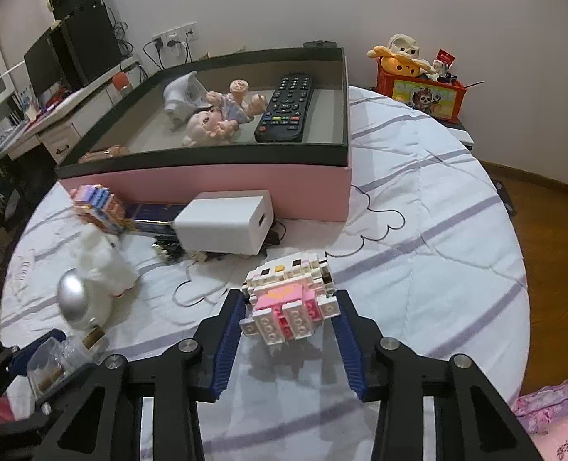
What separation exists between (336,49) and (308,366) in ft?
1.10

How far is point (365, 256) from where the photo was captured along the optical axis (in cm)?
15.1

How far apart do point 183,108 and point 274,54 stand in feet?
0.45

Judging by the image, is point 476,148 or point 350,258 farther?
point 476,148

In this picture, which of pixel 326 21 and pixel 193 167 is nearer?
pixel 193 167

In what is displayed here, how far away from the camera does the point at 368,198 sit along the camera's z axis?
178 mm

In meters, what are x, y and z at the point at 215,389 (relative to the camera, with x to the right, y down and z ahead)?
(-0.021, 0.047, 0.064)

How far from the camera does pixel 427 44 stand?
28.79 inches

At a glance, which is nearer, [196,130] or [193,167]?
[193,167]

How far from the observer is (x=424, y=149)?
20.4 centimetres

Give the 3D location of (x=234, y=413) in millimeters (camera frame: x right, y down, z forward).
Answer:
(-25, 92, 104)

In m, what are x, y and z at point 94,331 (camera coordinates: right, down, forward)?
(-0.121, 0.064, 0.121)

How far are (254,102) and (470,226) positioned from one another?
7.70 inches

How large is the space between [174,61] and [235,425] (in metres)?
1.35

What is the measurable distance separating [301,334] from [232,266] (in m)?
0.07

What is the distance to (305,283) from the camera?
0.351 ft

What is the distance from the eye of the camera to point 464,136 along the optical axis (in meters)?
0.72

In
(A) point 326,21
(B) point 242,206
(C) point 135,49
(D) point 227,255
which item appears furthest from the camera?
(C) point 135,49

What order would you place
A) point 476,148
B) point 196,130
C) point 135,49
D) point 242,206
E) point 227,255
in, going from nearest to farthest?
point 242,206, point 227,255, point 196,130, point 135,49, point 476,148

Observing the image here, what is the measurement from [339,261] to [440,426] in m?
0.11

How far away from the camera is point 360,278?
14.3 centimetres

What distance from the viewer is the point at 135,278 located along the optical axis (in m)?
0.15

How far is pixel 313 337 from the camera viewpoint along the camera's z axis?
0.13 metres
